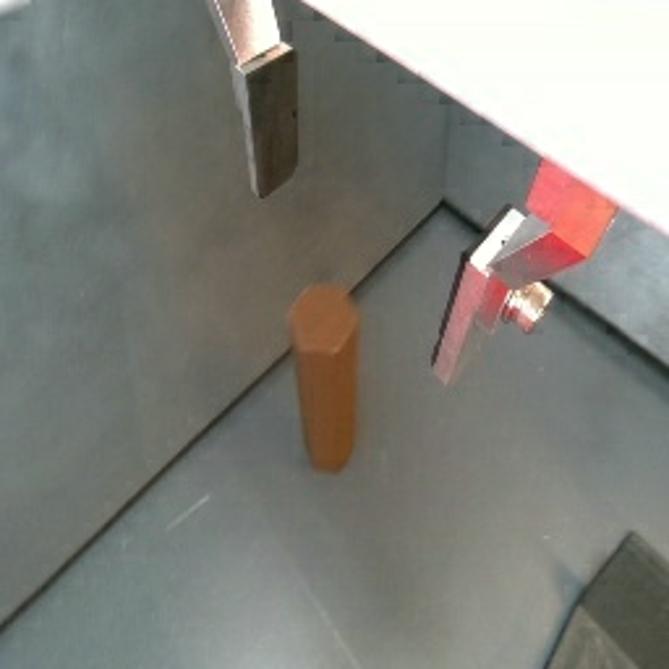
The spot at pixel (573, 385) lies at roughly 28.3 centimeters from the camera.
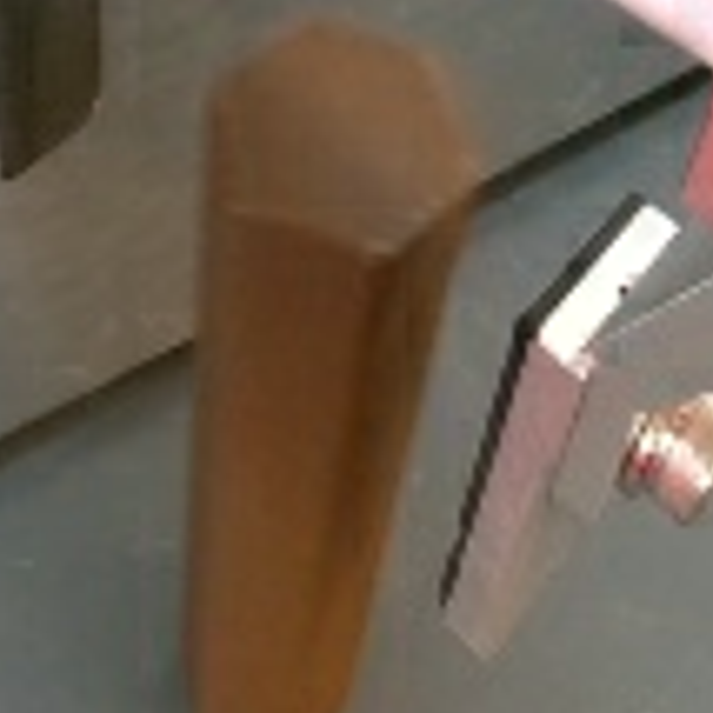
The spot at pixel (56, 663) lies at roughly 19.4 centimeters from the camera.
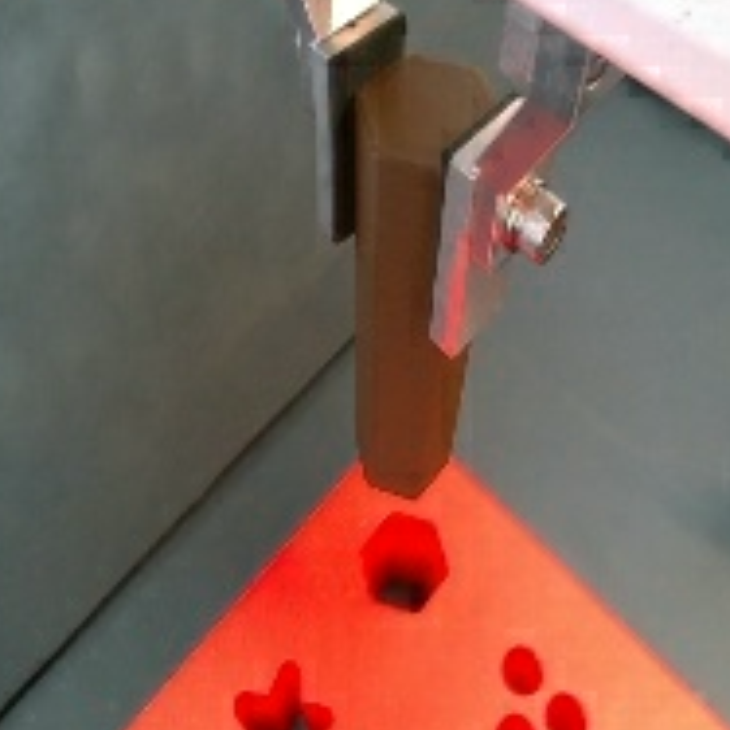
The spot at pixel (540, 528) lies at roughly 31.8 centimeters from the camera.
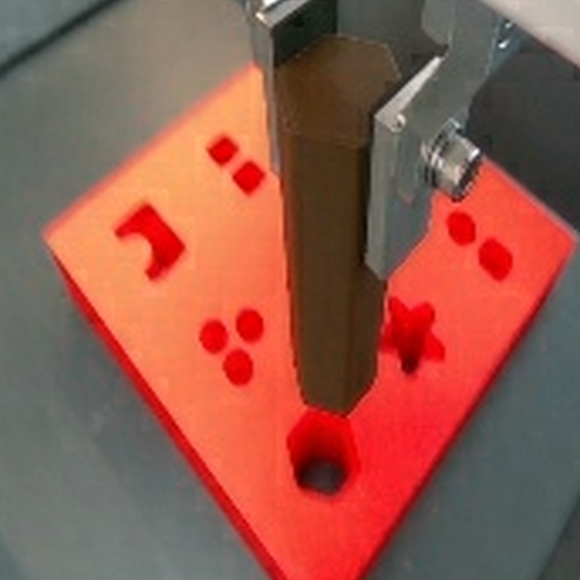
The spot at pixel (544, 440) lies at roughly 31.1 centimeters from the camera.
